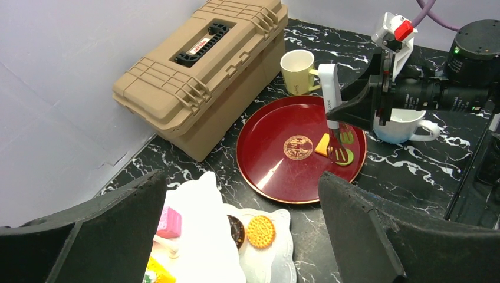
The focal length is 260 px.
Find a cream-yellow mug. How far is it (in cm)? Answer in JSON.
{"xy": [299, 72], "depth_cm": 61.2}
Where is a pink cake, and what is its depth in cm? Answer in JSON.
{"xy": [171, 219], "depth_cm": 29.7}
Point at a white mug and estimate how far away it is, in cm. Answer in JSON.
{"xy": [394, 132], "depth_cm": 53.3}
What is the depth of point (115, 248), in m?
0.092
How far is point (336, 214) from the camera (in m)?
0.120
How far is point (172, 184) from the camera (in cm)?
65.8
